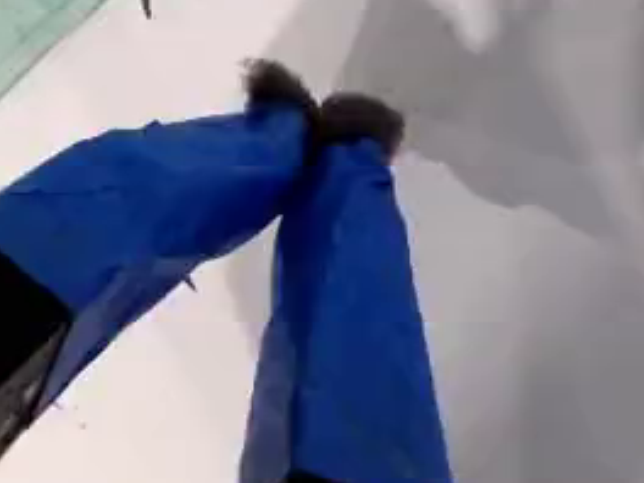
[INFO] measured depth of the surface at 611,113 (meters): 0.148
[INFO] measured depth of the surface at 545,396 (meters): 0.168
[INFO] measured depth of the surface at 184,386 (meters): 0.209
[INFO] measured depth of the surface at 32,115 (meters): 0.209
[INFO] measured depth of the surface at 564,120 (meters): 0.152
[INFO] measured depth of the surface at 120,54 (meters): 0.191
